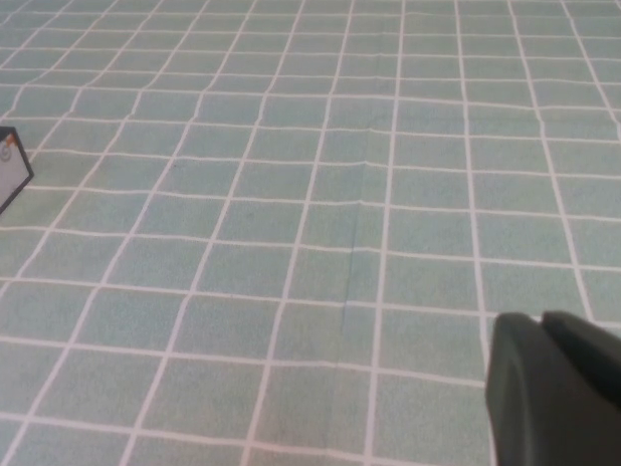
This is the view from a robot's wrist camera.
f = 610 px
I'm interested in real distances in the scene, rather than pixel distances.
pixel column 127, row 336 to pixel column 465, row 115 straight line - 30 cm
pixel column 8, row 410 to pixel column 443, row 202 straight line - 26 cm
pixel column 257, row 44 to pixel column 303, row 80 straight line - 9 cm
